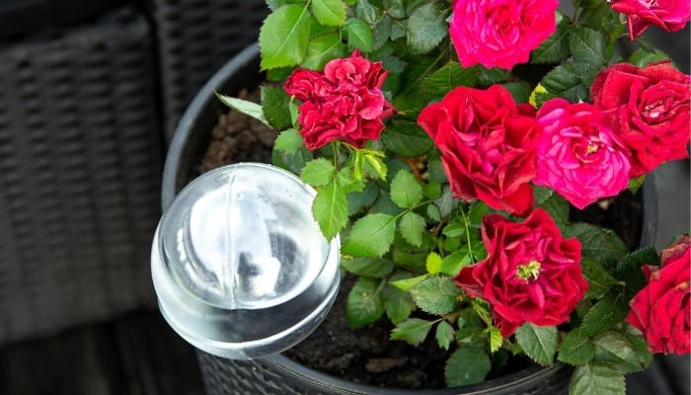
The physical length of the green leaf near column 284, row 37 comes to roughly 3.0 cm.
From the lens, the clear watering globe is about 57.0 cm away.
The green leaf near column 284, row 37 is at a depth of 58.5 cm.
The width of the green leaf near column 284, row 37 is 2.1 cm.
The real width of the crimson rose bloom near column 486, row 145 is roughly 5.5 cm.
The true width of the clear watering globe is 7.9 cm.
